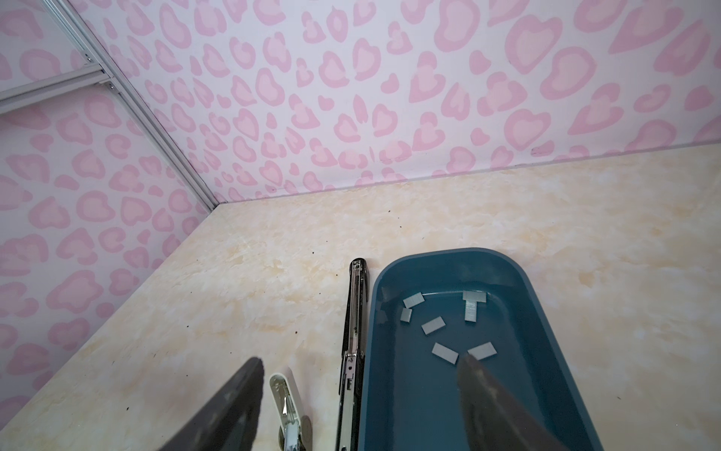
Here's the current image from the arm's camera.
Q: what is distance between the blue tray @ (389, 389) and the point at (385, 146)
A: 448 mm
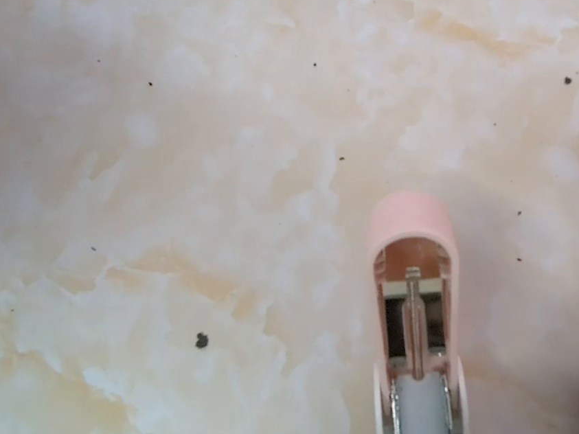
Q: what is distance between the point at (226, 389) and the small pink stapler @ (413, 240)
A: 98 mm
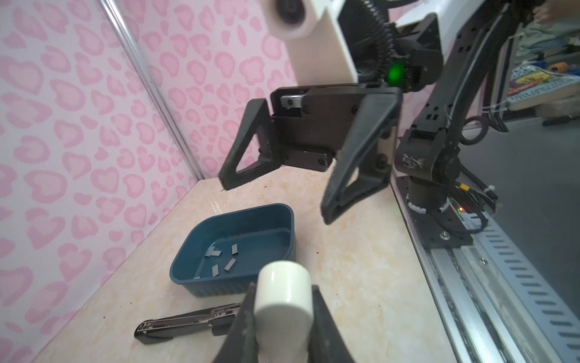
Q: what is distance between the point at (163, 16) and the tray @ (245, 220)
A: 652 mm
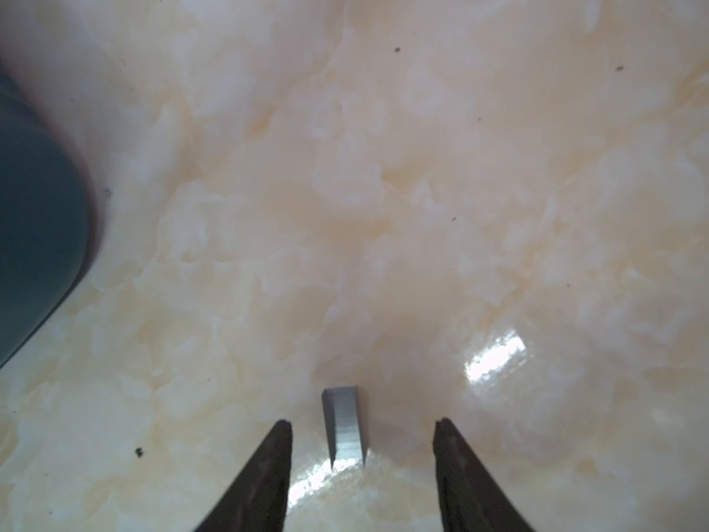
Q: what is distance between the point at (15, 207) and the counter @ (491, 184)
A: 159 mm
